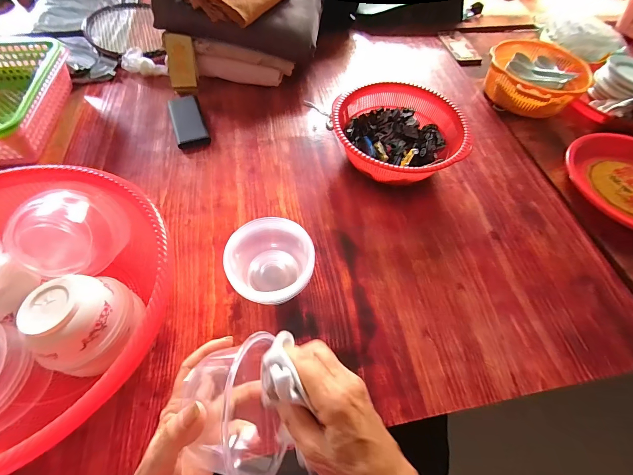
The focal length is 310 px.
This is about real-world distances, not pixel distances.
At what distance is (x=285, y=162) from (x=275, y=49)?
0.28 metres

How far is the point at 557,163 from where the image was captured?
616mm

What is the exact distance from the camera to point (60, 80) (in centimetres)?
62.4

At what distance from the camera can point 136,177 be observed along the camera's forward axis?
22.13 inches

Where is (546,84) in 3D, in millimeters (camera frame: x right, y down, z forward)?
(509, -340, 683)

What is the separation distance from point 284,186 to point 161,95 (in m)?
0.40

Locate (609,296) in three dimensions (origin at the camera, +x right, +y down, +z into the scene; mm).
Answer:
(453, 91, 477)

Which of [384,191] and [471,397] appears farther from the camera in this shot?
[384,191]

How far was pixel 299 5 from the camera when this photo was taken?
0.69 meters

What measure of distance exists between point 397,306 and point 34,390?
18.20 inches

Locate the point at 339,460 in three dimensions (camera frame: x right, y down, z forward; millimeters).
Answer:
(15, 149, 207)

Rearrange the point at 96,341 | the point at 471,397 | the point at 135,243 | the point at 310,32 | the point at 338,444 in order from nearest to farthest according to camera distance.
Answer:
the point at 338,444 → the point at 96,341 → the point at 471,397 → the point at 135,243 → the point at 310,32

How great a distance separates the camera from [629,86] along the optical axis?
70.4 cm

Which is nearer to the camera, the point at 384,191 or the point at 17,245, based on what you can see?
the point at 17,245

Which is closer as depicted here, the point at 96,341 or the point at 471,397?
the point at 96,341

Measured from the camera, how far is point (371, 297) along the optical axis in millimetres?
460

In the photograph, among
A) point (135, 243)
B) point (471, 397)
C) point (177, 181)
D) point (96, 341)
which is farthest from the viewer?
point (177, 181)

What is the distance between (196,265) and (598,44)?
1083mm

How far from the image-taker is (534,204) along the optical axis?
0.56 m

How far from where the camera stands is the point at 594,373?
0.42 meters

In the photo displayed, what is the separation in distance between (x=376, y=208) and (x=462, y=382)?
0.30 m

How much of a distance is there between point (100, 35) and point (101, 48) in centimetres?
2.9

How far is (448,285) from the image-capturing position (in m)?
0.48
